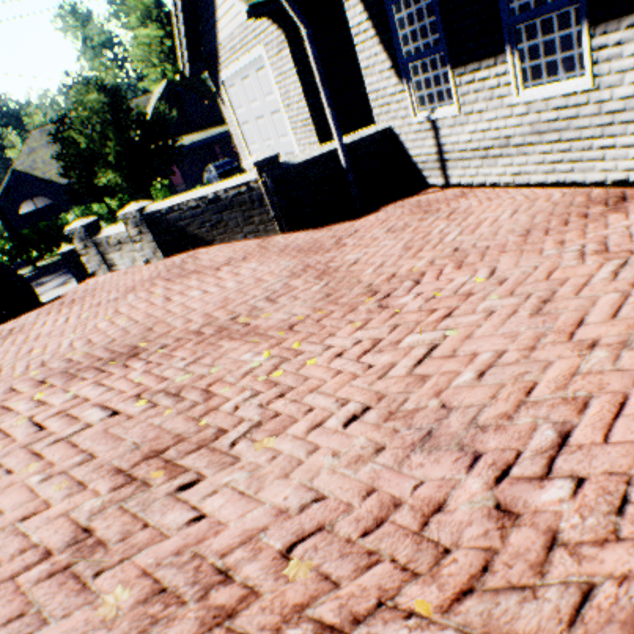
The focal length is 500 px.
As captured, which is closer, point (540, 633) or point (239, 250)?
point (540, 633)

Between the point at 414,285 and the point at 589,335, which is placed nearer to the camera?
the point at 589,335

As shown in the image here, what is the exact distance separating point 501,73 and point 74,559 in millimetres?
6323

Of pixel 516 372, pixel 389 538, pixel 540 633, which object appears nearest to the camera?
pixel 540 633

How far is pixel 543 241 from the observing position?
458 cm

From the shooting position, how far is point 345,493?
7.88 feet

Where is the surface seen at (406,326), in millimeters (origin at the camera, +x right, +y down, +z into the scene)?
(706, 86, 3866)

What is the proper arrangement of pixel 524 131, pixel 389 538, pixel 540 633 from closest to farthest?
pixel 540 633 → pixel 389 538 → pixel 524 131

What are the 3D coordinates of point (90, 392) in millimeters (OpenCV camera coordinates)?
(-1902, 660, 4387)

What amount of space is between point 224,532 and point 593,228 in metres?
4.08

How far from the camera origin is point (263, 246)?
7.48m

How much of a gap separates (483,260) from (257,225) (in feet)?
13.9

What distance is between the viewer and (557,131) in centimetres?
564

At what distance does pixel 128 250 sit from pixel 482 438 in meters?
7.65

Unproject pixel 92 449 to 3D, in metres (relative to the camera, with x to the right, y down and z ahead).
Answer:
(-1.53, 0.92, 3.51)

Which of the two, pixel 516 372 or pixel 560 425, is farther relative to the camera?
pixel 516 372

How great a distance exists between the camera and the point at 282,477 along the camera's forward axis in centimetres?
265

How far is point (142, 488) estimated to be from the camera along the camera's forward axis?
2.93 m

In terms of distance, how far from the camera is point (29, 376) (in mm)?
5167

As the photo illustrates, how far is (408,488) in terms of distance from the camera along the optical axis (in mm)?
2312

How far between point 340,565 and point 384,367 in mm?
1585

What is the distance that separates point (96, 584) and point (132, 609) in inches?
12.1

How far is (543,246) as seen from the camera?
448 centimetres
